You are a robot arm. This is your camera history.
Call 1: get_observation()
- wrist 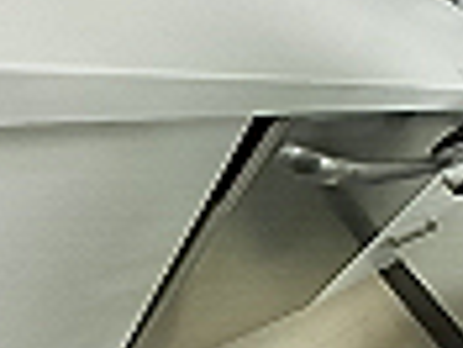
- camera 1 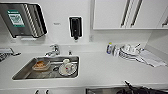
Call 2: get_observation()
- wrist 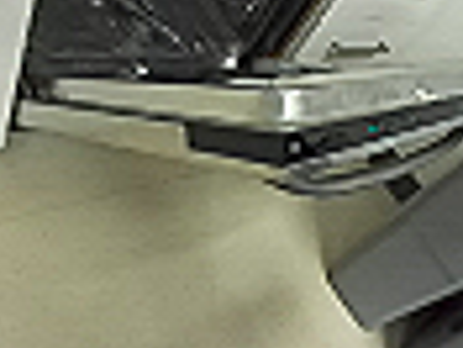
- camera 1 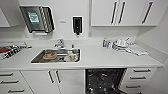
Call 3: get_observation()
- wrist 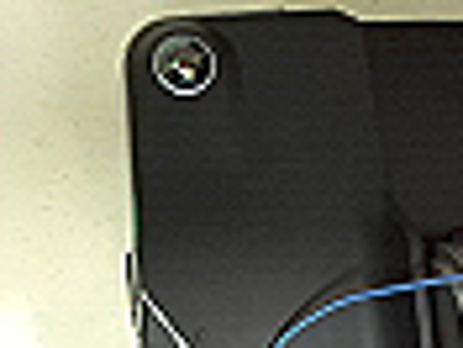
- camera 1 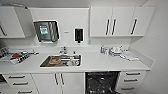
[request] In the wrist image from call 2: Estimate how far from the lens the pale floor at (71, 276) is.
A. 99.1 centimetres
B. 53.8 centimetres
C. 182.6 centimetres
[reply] A.
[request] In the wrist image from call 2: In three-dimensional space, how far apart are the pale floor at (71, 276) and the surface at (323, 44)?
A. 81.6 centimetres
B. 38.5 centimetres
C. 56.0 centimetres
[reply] A.
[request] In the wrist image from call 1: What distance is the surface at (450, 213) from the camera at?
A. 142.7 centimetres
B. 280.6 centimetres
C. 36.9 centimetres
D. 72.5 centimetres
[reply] A.
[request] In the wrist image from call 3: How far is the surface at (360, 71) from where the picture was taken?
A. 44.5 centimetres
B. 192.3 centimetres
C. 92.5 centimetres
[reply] A.
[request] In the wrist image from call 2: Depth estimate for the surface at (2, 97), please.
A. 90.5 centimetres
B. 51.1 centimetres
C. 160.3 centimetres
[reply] A.
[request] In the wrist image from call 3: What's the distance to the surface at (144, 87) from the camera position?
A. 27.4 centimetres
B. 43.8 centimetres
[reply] B.
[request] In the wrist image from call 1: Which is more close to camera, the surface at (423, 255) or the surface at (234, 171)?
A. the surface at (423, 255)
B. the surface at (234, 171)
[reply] B.
